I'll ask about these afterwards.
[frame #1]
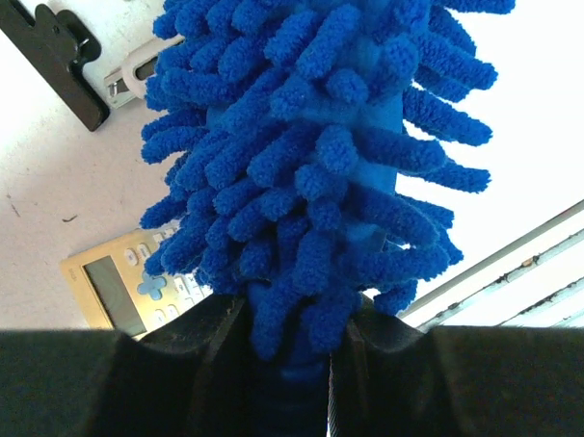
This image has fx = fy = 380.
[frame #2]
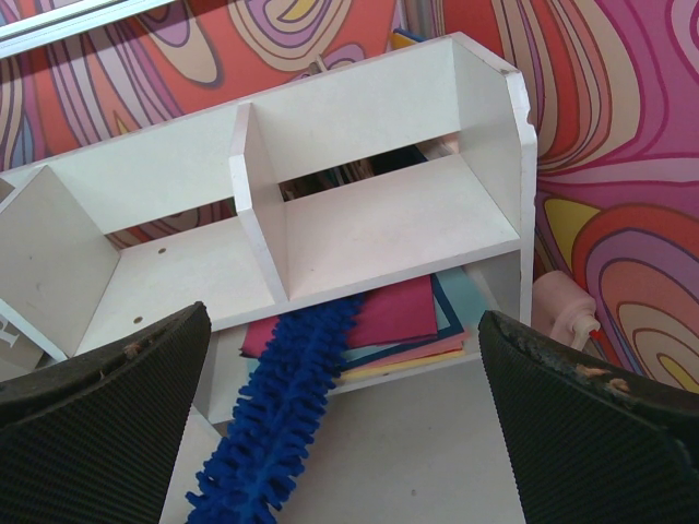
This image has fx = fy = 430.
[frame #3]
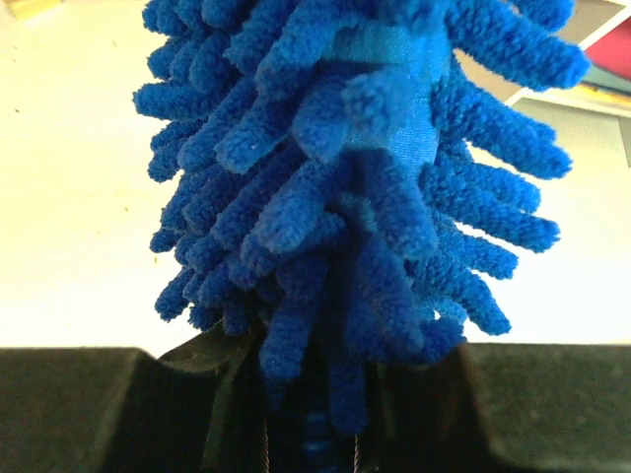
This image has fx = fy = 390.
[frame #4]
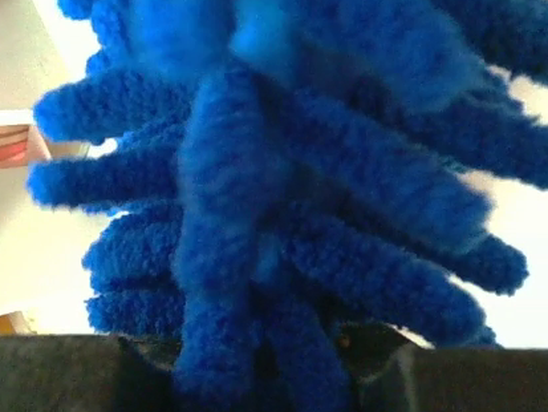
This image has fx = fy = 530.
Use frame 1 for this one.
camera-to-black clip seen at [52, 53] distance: 0.239 meters
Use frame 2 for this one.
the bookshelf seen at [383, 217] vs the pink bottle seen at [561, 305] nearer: the bookshelf
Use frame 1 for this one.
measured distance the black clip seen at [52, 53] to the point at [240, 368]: 0.249 meters
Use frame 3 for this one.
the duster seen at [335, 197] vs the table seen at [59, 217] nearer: the duster
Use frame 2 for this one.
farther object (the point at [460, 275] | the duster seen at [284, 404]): the point at [460, 275]
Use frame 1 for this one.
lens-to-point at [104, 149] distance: 0.259 meters
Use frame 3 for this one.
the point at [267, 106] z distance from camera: 0.069 meters
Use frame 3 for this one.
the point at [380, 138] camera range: 0.066 meters
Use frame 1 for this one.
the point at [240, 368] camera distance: 0.089 meters
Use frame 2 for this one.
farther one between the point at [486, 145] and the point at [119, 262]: the point at [119, 262]
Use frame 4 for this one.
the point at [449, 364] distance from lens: 0.033 meters
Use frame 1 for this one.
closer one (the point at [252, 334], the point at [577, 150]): the point at [252, 334]
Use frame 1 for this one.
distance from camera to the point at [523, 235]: 0.248 meters
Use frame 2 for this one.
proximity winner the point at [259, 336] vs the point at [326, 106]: the point at [326, 106]
